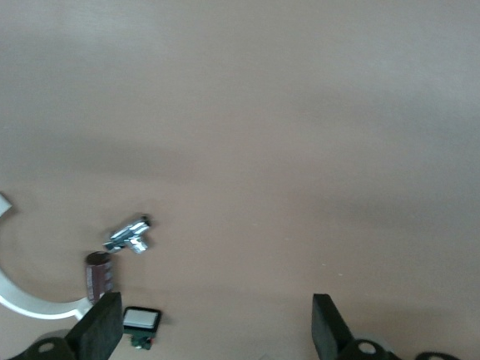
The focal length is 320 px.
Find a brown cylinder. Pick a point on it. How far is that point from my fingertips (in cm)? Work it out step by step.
Where the fingertips would meet: pixel (217, 311), depth ~ 16.4 cm
Brown cylinder: pixel (98, 273), depth ~ 38.9 cm
Ahead = object depth - fingertip depth = 38.9 - 16.4 = 22.5 cm
Right of the fingertips ~ -15.8 cm
Down from the fingertips ~ 3.9 cm
Total distance = sqrt(ahead**2 + right**2 + down**2) = sqrt(22.5**2 + (-15.8)**2 + 3.9**2) = 27.8 cm
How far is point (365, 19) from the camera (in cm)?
29.9
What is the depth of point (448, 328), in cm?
42.5
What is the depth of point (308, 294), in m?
0.415
